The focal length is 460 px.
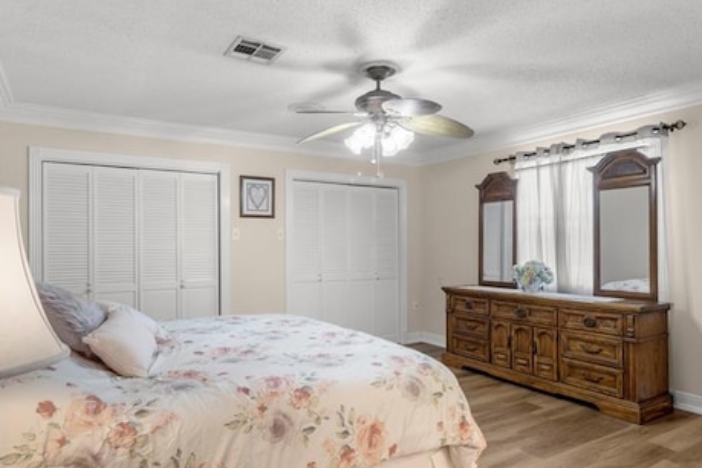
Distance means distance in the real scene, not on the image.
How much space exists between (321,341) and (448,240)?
3.34 metres

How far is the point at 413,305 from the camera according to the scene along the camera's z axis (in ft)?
19.4

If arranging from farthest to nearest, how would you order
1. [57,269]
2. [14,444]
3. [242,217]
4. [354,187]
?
[354,187] → [242,217] → [57,269] → [14,444]

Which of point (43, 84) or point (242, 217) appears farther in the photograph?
point (242, 217)

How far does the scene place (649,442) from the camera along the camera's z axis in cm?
302

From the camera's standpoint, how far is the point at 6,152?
3.61 meters

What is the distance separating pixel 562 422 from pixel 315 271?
9.19ft

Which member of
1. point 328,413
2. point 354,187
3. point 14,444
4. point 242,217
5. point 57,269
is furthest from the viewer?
point 354,187

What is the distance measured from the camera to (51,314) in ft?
6.17

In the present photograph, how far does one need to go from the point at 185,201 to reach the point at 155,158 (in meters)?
0.48

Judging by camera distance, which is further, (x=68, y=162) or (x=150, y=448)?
(x=68, y=162)

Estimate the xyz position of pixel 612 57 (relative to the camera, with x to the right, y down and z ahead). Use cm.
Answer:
(162, -110, 296)

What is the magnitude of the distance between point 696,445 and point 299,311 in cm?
346

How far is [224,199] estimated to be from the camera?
4561mm

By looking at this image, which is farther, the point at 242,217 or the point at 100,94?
the point at 242,217

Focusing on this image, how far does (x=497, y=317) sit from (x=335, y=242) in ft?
6.44

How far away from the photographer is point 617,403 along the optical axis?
3.41m

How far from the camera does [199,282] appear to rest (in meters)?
4.44

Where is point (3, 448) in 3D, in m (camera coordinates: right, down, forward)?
(-1.02, 0.63, 1.31)

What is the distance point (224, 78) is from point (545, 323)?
3.19m

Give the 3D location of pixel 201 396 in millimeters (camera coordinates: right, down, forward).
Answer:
(-556, 602, 1677)

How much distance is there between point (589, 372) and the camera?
11.9 ft

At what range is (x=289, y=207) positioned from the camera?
4.98 metres
